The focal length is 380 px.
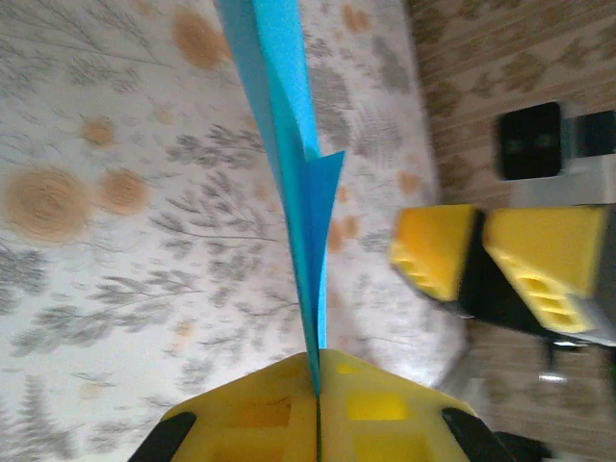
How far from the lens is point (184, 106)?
0.278 meters

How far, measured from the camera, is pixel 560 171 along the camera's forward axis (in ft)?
0.665

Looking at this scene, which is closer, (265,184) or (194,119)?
(194,119)

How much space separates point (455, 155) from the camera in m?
0.704

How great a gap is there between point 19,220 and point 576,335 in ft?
0.886

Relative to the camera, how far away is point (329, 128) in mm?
427

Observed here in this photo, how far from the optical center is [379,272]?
0.474 meters

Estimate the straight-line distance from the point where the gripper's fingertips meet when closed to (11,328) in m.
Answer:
0.174

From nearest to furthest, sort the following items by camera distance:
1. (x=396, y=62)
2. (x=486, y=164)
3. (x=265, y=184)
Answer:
(x=265, y=184)
(x=396, y=62)
(x=486, y=164)

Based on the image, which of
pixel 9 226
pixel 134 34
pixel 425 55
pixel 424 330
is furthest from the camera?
pixel 425 55

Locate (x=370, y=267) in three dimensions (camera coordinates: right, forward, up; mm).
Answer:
(72, 458, -43)

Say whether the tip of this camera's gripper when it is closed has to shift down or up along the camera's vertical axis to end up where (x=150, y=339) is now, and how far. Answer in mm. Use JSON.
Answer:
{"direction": "down", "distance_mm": 34}

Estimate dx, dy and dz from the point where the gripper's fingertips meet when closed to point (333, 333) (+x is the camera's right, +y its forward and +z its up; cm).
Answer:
(2.1, 29.0, -7.0)

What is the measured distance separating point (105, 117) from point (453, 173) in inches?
24.60

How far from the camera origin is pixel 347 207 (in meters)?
0.436

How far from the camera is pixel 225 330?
0.281m

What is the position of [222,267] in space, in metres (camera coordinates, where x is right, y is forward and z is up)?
(-0.068, 0.287, -0.027)

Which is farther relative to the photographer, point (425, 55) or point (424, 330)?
point (425, 55)

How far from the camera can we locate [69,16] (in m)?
0.222

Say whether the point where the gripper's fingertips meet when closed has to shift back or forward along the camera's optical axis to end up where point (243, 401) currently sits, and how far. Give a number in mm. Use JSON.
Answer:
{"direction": "back", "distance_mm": 23}

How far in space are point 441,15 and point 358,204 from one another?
0.479 metres

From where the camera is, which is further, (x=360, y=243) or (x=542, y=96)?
(x=542, y=96)

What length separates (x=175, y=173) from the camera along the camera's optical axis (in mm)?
265

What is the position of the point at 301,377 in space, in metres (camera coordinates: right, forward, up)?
(-0.002, 0.077, -0.030)

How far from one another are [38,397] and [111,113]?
16.5cm

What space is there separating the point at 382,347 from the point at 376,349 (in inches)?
0.55

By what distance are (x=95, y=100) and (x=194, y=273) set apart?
0.417ft
